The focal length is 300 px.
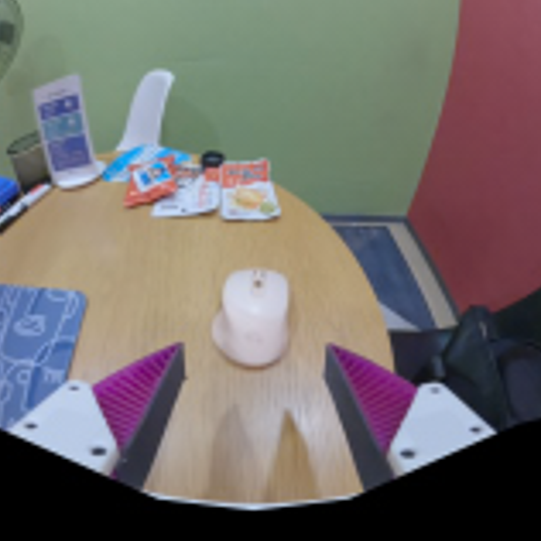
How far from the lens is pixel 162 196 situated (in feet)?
1.395

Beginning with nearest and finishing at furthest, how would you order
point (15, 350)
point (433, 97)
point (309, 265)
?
1. point (15, 350)
2. point (309, 265)
3. point (433, 97)

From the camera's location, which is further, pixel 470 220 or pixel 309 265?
pixel 470 220

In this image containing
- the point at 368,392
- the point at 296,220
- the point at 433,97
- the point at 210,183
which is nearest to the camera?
the point at 368,392

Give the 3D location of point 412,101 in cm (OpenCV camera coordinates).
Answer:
(69.0, -77.5, 113.3)

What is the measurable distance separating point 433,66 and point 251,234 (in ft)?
4.352

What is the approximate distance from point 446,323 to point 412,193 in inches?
30.11

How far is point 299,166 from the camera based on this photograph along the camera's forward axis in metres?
1.360

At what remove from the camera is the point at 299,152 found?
1.304m

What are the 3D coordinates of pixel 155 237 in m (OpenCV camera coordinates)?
(-0.153, -0.041, 0.378)

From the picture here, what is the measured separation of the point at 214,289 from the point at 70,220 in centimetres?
26.9

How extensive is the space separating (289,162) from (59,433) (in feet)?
4.589

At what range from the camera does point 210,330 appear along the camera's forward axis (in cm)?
29.6

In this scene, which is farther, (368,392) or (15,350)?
(15,350)

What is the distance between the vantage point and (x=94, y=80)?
0.898 m

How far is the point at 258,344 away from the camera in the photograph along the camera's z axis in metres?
0.262

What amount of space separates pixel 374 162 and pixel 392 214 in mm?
391

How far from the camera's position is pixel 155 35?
820 millimetres

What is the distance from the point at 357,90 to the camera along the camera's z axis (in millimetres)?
1092

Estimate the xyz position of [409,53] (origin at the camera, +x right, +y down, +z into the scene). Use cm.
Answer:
(63.8, -93.0, 94.9)

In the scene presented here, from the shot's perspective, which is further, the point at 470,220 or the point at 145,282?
the point at 470,220

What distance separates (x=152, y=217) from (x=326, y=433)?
357 mm

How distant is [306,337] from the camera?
30.2cm
